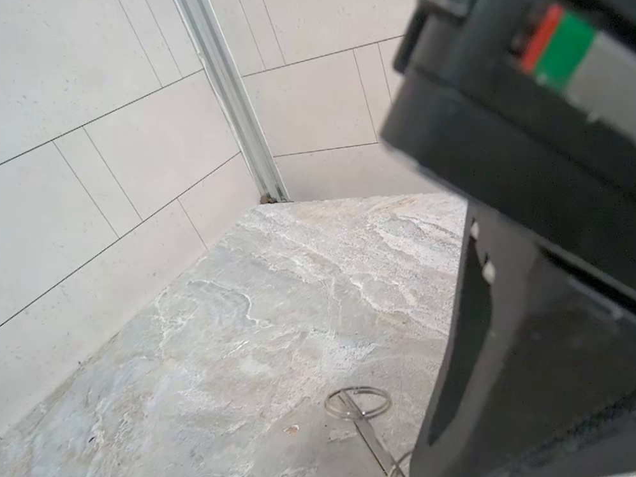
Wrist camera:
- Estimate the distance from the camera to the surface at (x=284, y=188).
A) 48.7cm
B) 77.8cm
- B
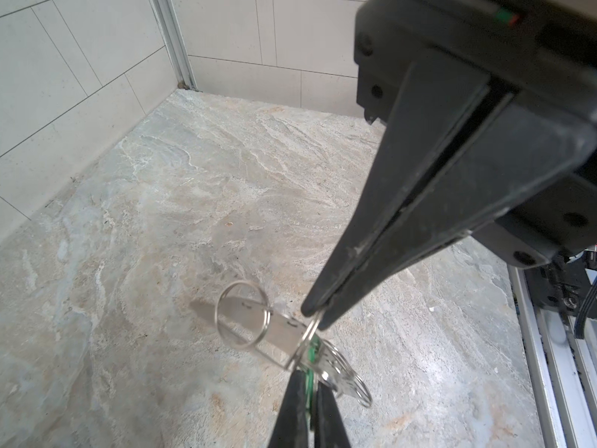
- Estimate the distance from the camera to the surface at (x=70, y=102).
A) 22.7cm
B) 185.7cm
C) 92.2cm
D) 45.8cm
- D
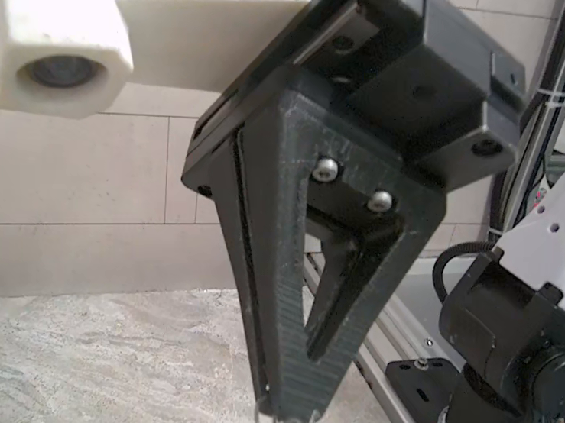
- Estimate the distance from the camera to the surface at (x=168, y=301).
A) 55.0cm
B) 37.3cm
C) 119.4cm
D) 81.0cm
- A
